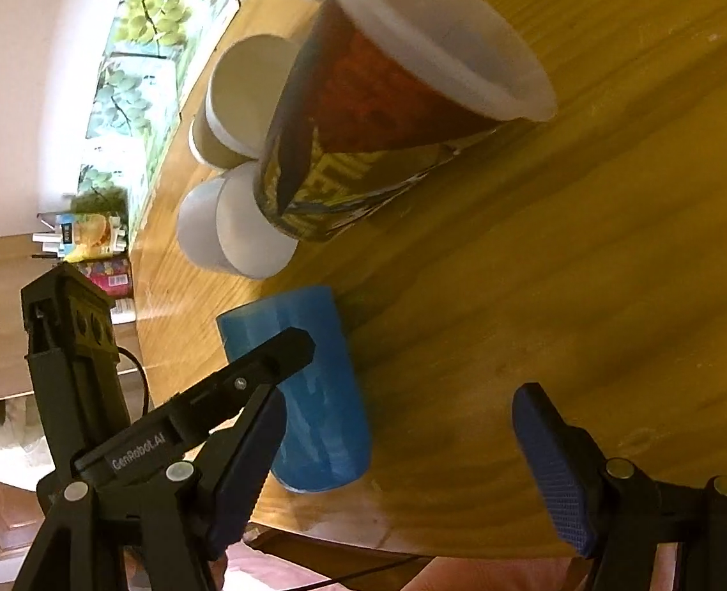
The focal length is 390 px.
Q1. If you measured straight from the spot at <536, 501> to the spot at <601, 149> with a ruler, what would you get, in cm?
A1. 15.1 centimetres.

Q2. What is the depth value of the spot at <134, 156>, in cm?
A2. 53.6 centimetres.

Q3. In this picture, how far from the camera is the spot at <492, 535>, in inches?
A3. 6.7 inches.

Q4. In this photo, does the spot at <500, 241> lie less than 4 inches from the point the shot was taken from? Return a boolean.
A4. False

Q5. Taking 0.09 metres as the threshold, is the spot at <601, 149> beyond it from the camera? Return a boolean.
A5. True

